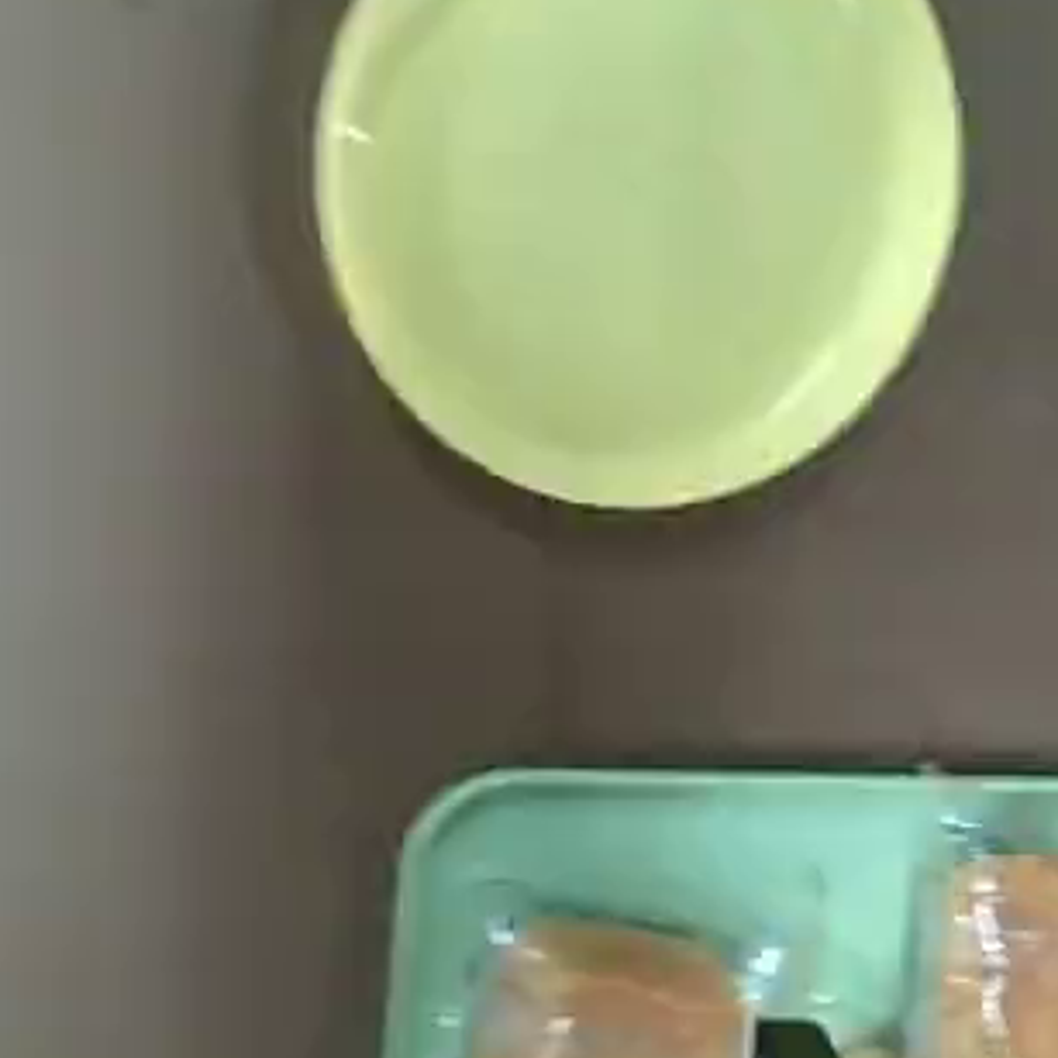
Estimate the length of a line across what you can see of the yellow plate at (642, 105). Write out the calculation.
Physical span: about 18.7 cm
Edge pixels: (318, 161), (956, 161)
Span in the image = 956 - 318 = 638 px
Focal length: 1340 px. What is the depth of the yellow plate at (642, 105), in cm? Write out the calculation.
Distance = focal length * physical span / span in the image = 1340 * 18.7 / 638 = 39.3 cm
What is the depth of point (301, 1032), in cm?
43.4
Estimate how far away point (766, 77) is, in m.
0.386
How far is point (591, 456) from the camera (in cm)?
39.7
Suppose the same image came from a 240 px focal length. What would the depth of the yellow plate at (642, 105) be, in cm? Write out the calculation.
Distance = focal length * physical span / span in the image = 240 * 18.7 / 638 = 7.0 cm
